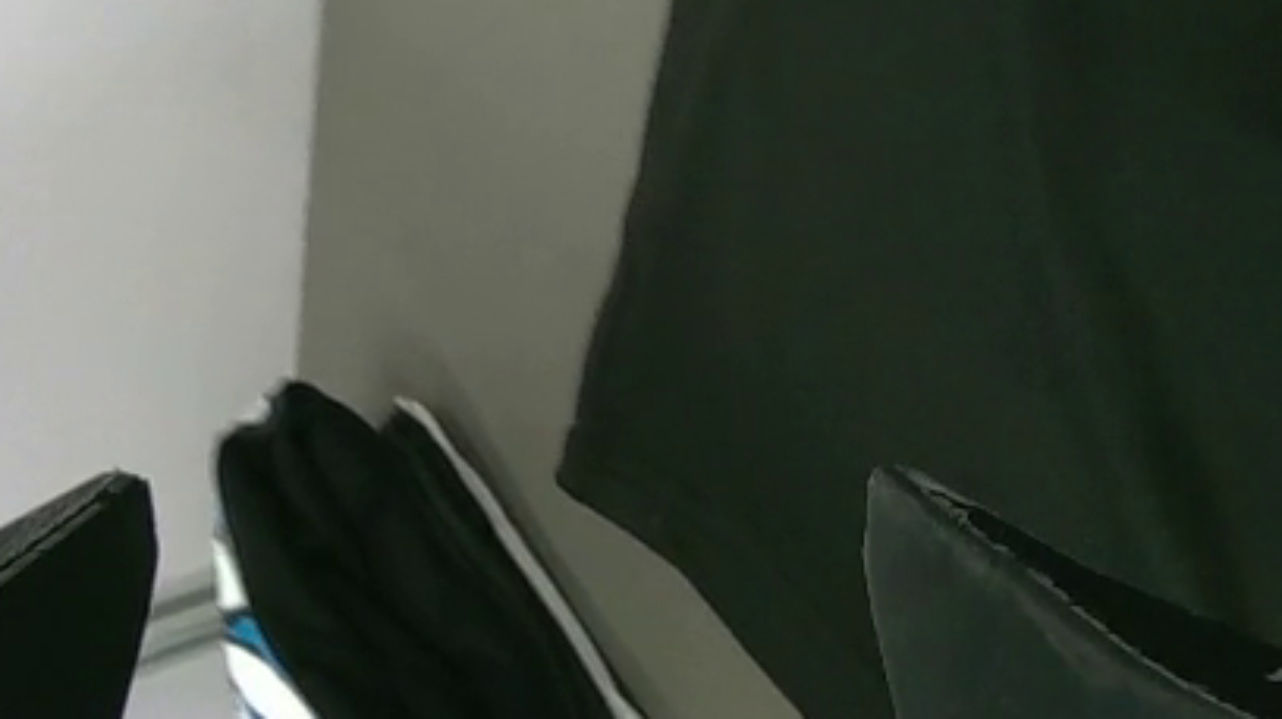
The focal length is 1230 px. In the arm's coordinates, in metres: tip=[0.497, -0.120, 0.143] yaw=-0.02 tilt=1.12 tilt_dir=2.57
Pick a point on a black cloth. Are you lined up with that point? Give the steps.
Black cloth: pixel (1063, 155)
Spot straight below the gripper: (1110, 332)
Gap right in the image ≈ -0.012 m
Gap up in the image ≈ 0.028 m
Image right, in the arm's axes = (cos(yaw), sin(yaw)) = (cos(-0.02), sin(-0.02)) = (1.000, -0.020)
Image up, in the arm's axes = (-sin(yaw), cos(yaw)) = (0.020, 1.000)
Move = gap right · image right + gap up · image up = -0.012 · (1.000, -0.020) + 0.028 · (0.020, 1.000) = (-0.011, 0.028) m
Goal = tip + move = (0.497, -0.120) + (-0.011, 0.028) = (0.486, -0.092) m
Length of the move = √((-0.011)² + 0.028²) = 0.030 m
Lined up (within 0.02 m)? 0.030 ≥ 0.02, so no
